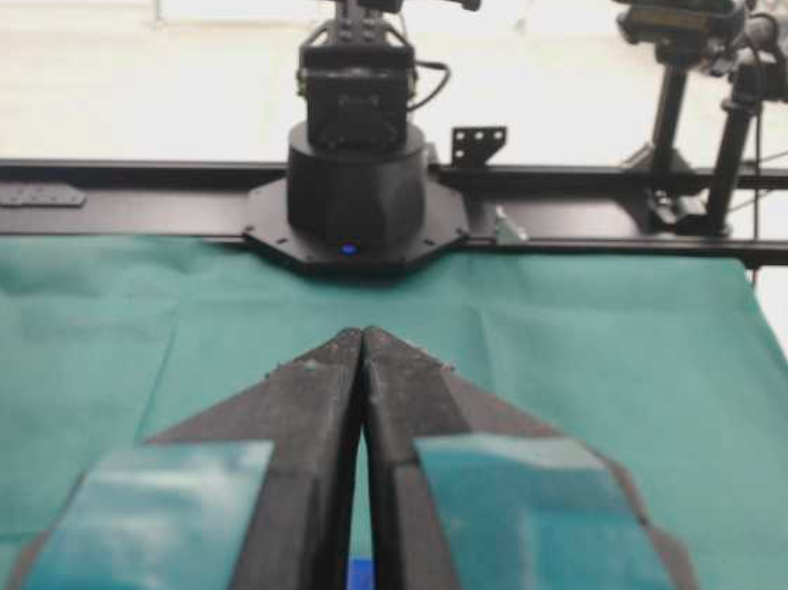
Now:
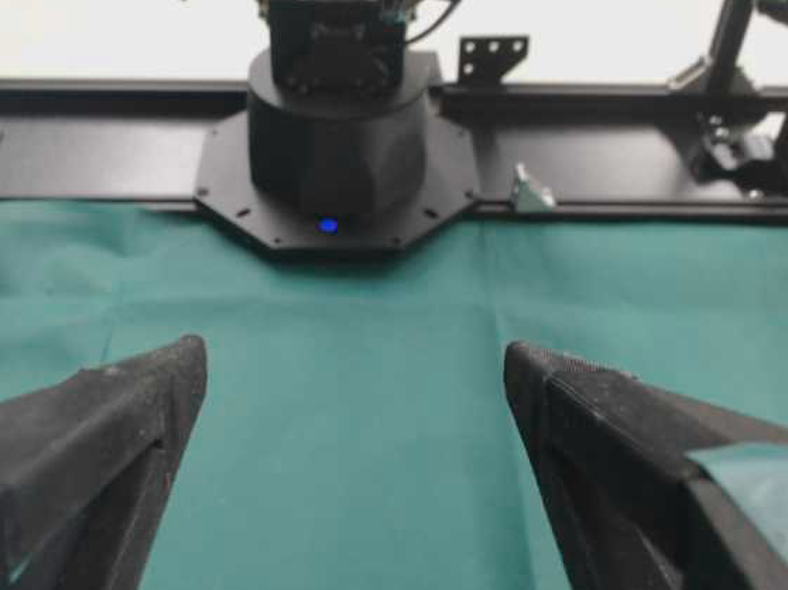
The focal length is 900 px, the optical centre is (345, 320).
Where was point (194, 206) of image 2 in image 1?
[242, 239]
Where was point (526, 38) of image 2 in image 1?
[504, 129]
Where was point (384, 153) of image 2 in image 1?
[392, 193]
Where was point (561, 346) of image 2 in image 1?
[532, 332]
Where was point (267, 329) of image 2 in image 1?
[301, 319]
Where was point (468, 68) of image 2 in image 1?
[459, 153]
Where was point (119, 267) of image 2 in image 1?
[183, 280]
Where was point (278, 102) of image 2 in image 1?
[312, 153]
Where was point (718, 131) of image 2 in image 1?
[662, 200]
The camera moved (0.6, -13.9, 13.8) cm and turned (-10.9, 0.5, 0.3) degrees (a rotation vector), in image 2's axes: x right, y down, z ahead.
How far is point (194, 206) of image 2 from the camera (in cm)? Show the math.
In image 1: (242, 239)
Lens distortion: small
With the camera's turn undone = (242, 239) rotated by (10.9, -0.5, -0.3) degrees = (229, 62)
Parallax in y = 62 − 206 = -144 px
Pixels from centre = 62 − 320 = -258 px
Depth = (focal length × move down − pixels from centre × move ahead) ÷ parallax = (900 × (-13.9) − (-258) × 13.8) ÷ (-144) = (-12510 − (-3560.4)) ÷ (-144) = -8949.6 ÷ (-144) = 62.2 cm
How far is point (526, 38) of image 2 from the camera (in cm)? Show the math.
In image 1: (504, 129)
Lens distortion: small
With the camera's turn undone = (504, 129) rotated by (10.9, -0.5, -0.3) degrees = (504, -60)
Parallax in y = -60 − 38 = -98 px
Pixels from centre = -60 − 320 = -380 px
Depth = (focal length × move down − pixels from centre × move ahead) ÷ parallax = (900 × (-13.9) − (-380) × 13.8) ÷ (-98) = (-12510 − (-5244)) ÷ (-98) = -7266 ÷ (-98) = 74.1 cm
